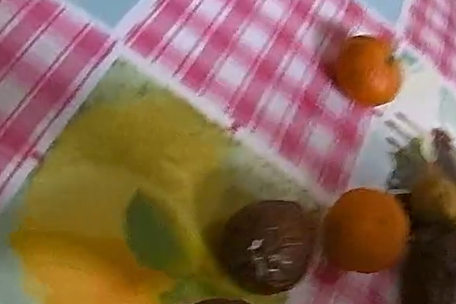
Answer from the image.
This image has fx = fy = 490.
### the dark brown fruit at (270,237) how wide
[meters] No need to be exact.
Approx. 0.04 meters

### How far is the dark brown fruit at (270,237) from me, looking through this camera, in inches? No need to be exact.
Approx. 7 inches

